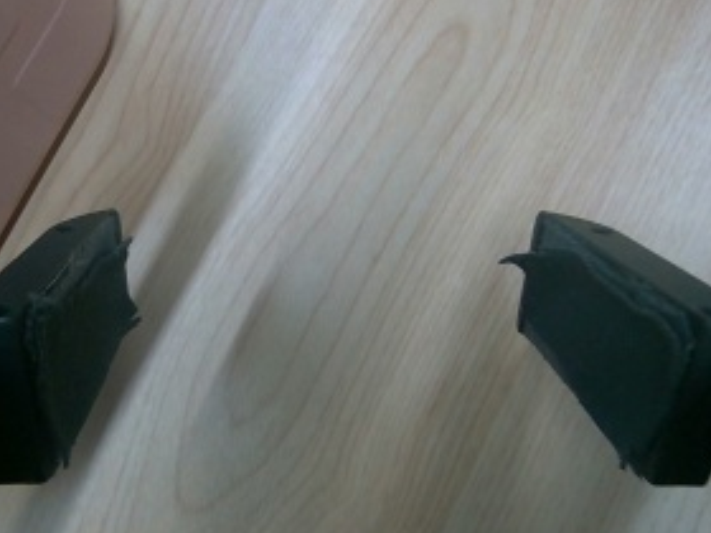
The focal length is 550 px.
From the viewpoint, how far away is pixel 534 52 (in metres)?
0.13

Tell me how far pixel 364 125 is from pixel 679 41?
0.227 feet

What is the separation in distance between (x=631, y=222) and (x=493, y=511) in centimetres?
6.5

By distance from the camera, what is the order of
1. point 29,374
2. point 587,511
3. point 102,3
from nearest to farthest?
point 29,374 < point 587,511 < point 102,3

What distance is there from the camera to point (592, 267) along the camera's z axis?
8.5 centimetres

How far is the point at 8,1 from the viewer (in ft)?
0.35

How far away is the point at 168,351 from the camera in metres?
0.12

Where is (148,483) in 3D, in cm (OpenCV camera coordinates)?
(-4.6, 4.9, 11.9)

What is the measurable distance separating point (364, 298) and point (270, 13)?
0.08m

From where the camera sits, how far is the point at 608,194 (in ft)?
0.40

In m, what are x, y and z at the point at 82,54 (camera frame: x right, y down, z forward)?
(-0.069, -0.054, 0.131)

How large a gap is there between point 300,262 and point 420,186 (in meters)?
0.03

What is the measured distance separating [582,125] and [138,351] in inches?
4.40

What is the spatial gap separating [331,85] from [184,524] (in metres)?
0.11

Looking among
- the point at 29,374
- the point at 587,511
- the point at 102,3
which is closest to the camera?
the point at 29,374

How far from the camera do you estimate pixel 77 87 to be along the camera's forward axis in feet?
0.44

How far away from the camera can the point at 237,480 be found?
11.8cm

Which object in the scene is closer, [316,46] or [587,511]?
[587,511]

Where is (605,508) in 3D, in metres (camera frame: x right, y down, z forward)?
(0.047, 0.046, 0.112)

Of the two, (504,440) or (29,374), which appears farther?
(504,440)

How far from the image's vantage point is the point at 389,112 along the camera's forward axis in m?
0.13

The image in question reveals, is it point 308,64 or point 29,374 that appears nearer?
point 29,374

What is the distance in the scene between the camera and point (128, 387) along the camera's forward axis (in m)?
0.12
